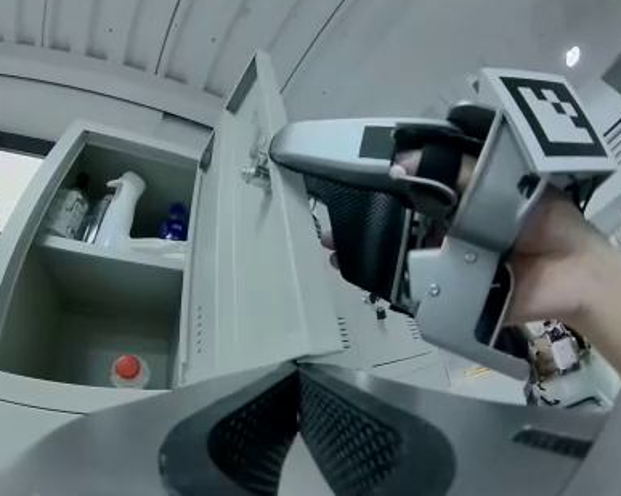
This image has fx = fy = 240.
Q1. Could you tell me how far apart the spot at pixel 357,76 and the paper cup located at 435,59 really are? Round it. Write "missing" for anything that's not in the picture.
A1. missing

